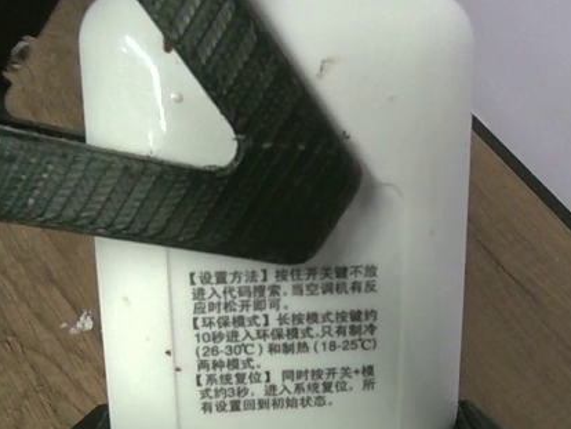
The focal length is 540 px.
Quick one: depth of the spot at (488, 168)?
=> ~47 cm
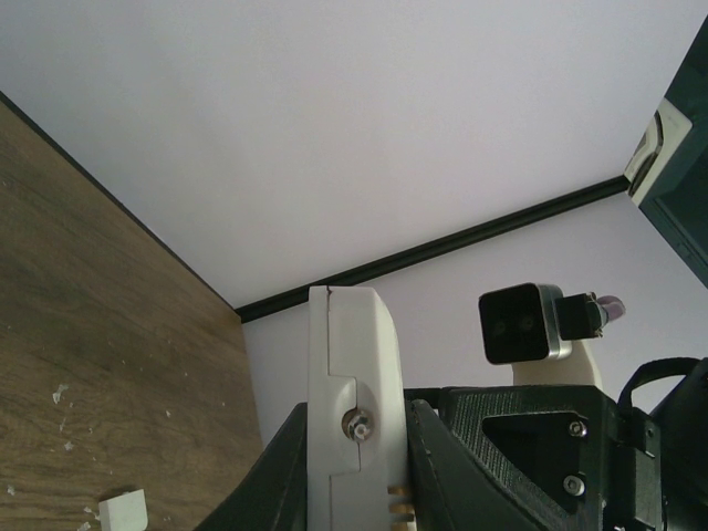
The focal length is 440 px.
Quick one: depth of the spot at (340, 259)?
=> ~95 cm
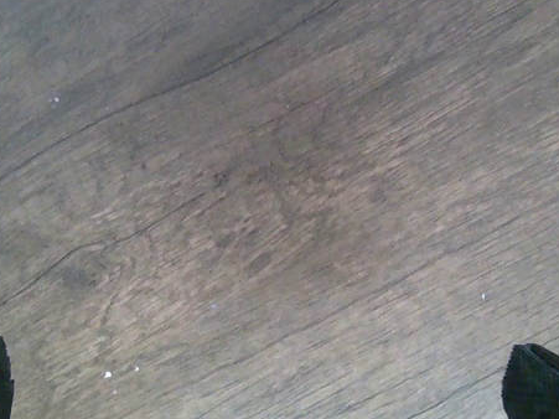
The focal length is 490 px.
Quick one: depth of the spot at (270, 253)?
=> ~18 cm
